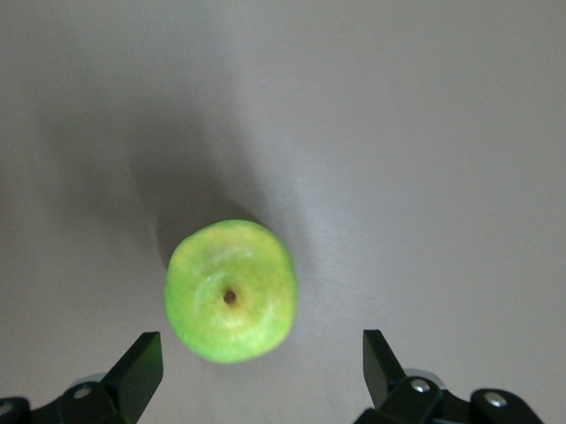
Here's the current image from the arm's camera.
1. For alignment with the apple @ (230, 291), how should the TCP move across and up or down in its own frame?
left by 0.016 m, then up by 0.021 m
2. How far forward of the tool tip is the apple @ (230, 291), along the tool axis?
0.006 m
